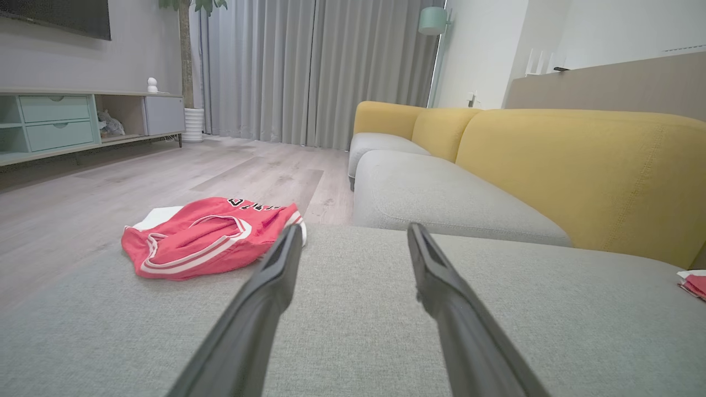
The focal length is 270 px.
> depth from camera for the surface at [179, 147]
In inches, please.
About 103.8 inches from the camera.
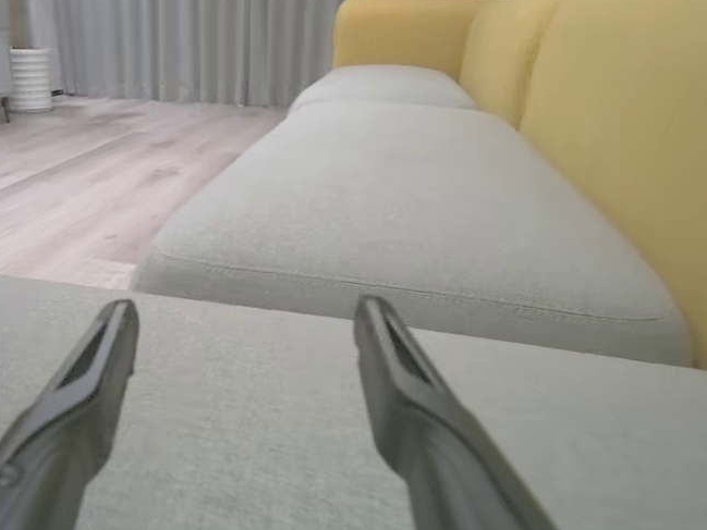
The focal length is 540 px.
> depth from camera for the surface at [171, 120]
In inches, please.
About 115.8 inches from the camera.
